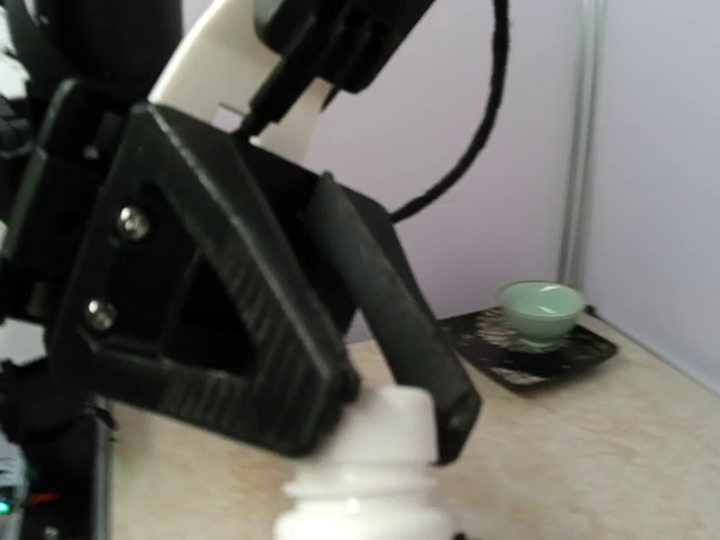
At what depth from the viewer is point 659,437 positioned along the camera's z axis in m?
0.580

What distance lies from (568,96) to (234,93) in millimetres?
819

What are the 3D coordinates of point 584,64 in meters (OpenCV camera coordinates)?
(0.356, -0.318, 0.825)

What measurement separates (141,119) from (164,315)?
42 millimetres

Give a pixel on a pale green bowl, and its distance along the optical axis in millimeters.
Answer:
(542, 312), 787 millimeters

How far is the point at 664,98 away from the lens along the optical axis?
714 mm

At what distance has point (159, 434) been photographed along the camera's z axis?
596mm

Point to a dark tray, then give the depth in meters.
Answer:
(585, 352), 0.728 meters

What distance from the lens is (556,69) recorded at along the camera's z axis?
0.823m

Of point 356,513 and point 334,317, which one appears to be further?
point 334,317

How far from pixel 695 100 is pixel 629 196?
7.15 inches

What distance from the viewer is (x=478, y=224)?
0.867 meters

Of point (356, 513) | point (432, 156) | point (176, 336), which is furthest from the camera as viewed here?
point (432, 156)

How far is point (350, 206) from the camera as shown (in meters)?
0.136

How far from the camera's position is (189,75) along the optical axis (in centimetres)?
14.4

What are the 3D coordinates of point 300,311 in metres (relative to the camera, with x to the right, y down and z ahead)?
(-0.008, 0.006, 0.084)

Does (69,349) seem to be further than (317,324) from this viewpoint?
Yes

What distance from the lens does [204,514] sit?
490 mm
